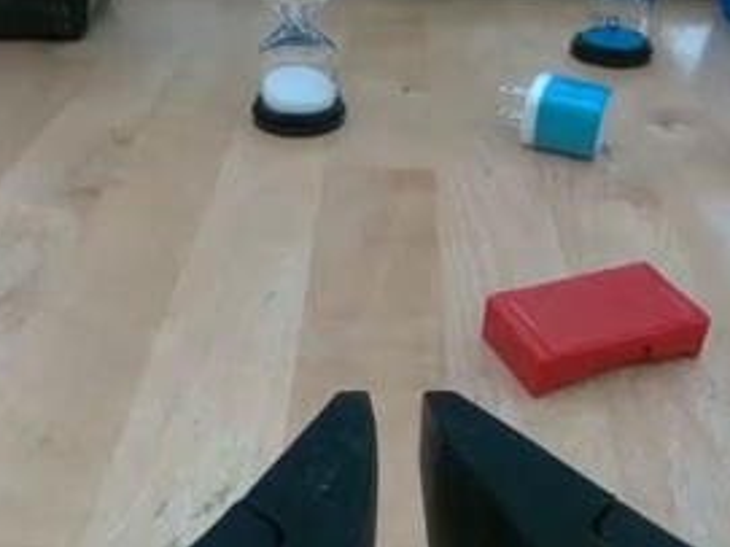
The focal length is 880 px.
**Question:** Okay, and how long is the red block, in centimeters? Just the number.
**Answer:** 6.4

